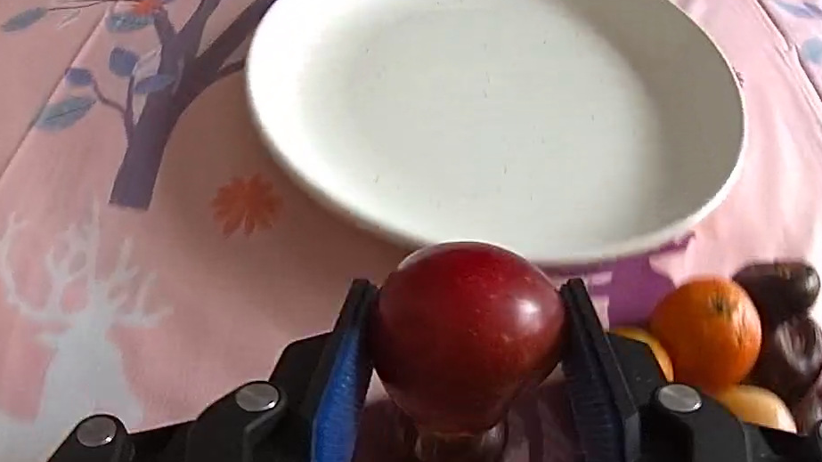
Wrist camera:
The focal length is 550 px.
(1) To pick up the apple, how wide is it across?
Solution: about 3.8 centimeters
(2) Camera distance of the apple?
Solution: about 9.4 centimeters
